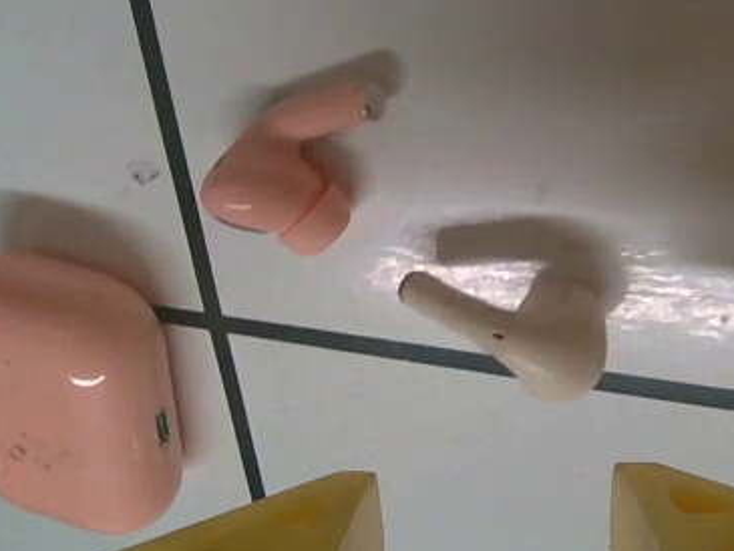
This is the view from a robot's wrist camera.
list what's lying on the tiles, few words two earbuds, charging case
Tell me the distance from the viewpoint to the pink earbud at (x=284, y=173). 12 cm.
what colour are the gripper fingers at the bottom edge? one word yellow
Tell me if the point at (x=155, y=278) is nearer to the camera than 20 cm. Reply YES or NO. YES.
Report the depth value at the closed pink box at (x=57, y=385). 15 cm.
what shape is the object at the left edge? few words rounded rectangle
